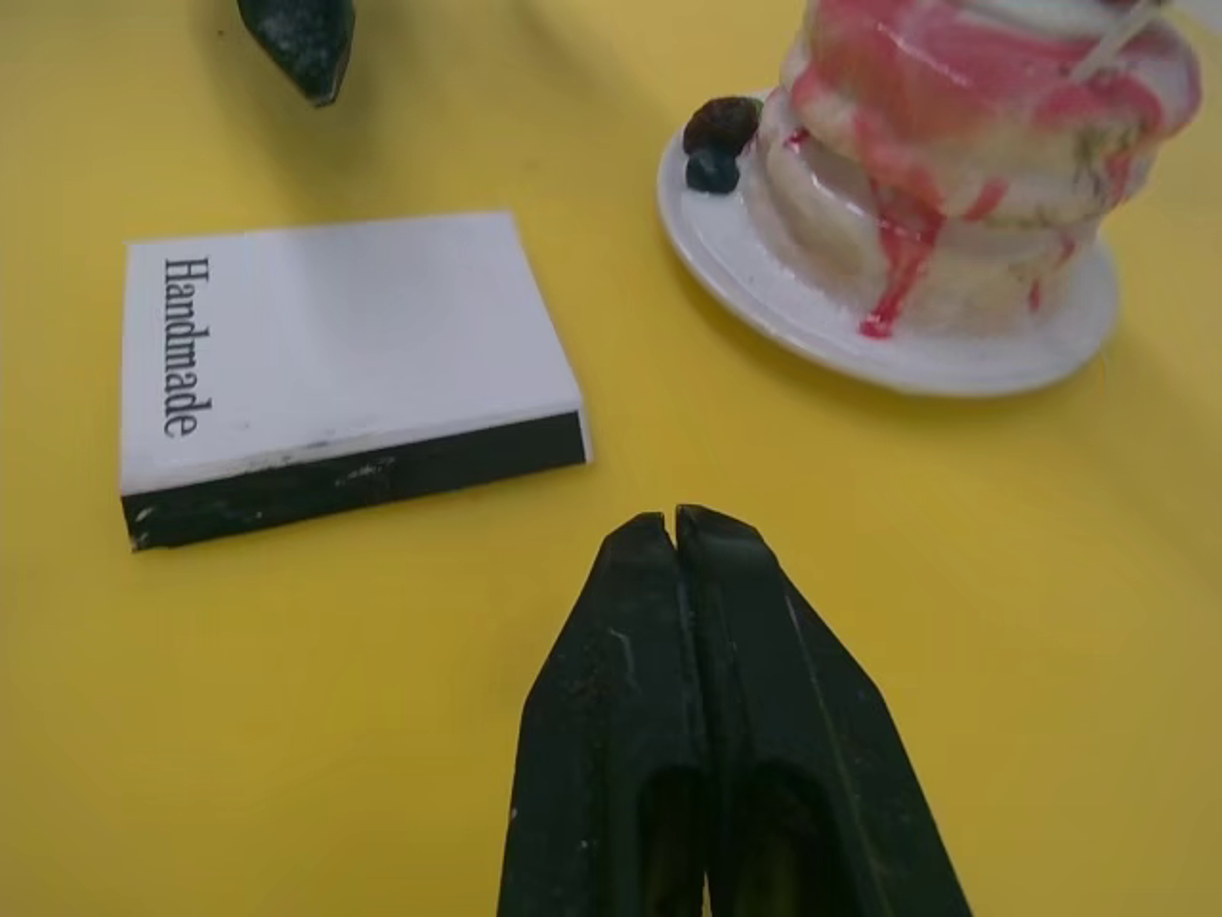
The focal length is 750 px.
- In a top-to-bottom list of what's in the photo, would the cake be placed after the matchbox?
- no
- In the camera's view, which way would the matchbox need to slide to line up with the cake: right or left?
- right
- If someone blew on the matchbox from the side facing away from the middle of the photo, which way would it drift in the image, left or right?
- right
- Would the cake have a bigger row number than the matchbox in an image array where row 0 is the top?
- no
